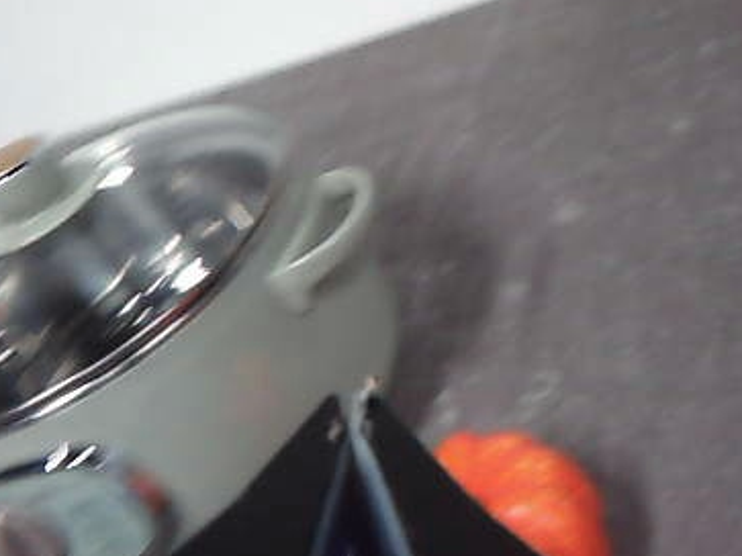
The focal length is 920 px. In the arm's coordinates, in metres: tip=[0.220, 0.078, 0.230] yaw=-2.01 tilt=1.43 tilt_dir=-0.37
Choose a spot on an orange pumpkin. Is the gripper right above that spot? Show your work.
Orange pumpkin: pixel (532, 487)
Spot straight below the gripper: below the picture
Gap right in the picture ≈ -0.001 m
Gap up in the picture ≈ 0.138 m
Picture right, in the arm's axes = (cos(yaw), sin(yaw)) = (cos(-2.01), sin(-2.01)) = (-0.425, -0.905)
Picture up, in the arm's axes = (-sin(yaw), cos(yaw)) = (0.905, -0.425)
Move = gap right × picture right + gap up × picture up = -0.001 × (-0.425, -0.905) + 0.138 × (0.905, -0.425) = (0.125, -0.058) m
Goal = tip + move = (0.220, 0.078) + (0.125, -0.058) = (0.345, 0.020) m
Distance to move = √(0.125² + (-0.058)²) = 0.138 m
Lined up (within 0.02 m)? 0.138 ≥ 0.02, so no
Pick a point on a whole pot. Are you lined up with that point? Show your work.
Whole pot: pixel (70, 336)
Spot straight below the gripper: below the picture
Gap right in the picture ≈ -0.199 m
Gap up in the picture ≈ 0.268 m
Picture right, in the arm's axes = (cos(yaw), sin(yaw)) = (cos(-2.01), sin(-2.01)) = (-0.425, -0.905)
Picture up, in the arm's axes = (-sin(yaw), cos(yaw)) = (0.905, -0.425)
Move = gap right × picture right + gap up × picture up = -0.199 × (-0.425, -0.905) + 0.268 × (0.905, -0.425) = (0.327, 0.066) m
Goal = tip + move = (0.220, 0.078) + (0.327, 0.066) = (0.547, 0.144) m
Distance to move = √(0.327² + 0.066²) = 0.334 m
Lined up (within 0.02 m)? 0.334 ≥ 0.02, so no
